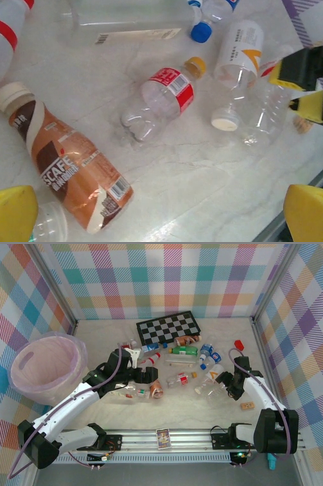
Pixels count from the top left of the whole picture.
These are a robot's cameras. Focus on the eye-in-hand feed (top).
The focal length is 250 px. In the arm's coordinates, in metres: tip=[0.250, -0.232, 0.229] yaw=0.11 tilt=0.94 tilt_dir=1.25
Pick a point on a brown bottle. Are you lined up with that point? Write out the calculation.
Brown bottle: at (72, 167)
Spot straight below the gripper: (69, 199)
Error right in the picture ≈ -0.001 m
Error up in the picture ≈ 0.026 m
Picture right, in the arm's axes = (cos(yaw), sin(yaw)) = (cos(0.11), sin(0.11)) = (0.994, 0.110)
Picture up, in the arm's axes = (-sin(yaw), cos(yaw)) = (-0.110, 0.994)
Move = error right × picture right + error up × picture up = -0.001 × (0.994, 0.110) + 0.026 × (-0.110, 0.994) = (-0.004, 0.026) m
Target = tip + move = (0.250, -0.232) + (-0.004, 0.026) = (0.246, -0.206) m
Length of the move = √((-0.004)² + 0.026²) = 0.026 m
Lined up (within 0.02 m)? 0.026 ≥ 0.02, so no
